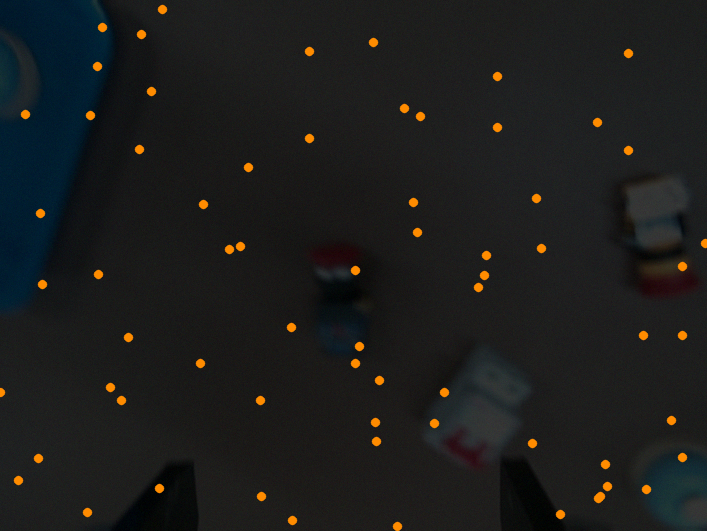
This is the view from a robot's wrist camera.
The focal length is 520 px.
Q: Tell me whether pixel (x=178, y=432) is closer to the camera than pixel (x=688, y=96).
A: No.
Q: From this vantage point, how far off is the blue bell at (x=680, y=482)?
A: Its depth is about 345 mm.
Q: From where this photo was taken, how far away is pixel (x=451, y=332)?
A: Estimated at 388 mm.
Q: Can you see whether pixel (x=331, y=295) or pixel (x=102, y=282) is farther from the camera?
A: pixel (x=102, y=282)
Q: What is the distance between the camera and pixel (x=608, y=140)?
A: It's about 338 mm away.
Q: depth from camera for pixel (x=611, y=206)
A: Looks like 346 mm.
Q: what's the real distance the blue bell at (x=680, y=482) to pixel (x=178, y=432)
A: 401 mm or so.
